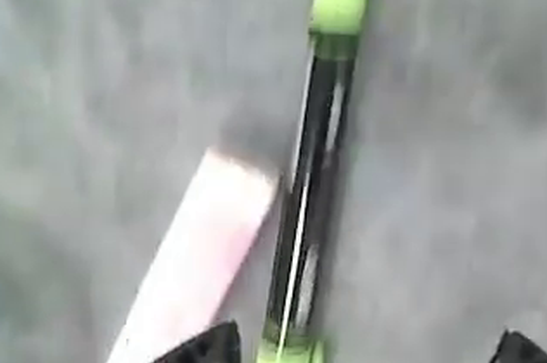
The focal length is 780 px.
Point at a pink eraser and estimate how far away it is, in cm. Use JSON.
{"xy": [193, 267], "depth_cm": 17.0}
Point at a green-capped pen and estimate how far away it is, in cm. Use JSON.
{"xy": [317, 159], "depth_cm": 16.6}
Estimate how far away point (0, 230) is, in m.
0.18
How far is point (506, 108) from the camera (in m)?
0.17
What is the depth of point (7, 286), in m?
0.18
